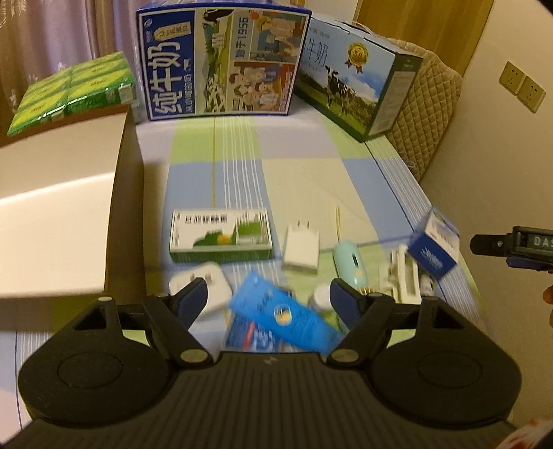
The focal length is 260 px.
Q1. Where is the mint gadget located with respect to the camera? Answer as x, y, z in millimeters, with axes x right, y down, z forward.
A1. (92, 51, 288)

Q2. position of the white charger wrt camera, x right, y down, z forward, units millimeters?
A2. (35, 36, 295)

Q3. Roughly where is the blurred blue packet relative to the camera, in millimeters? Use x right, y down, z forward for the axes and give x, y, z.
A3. (9, 94, 232)

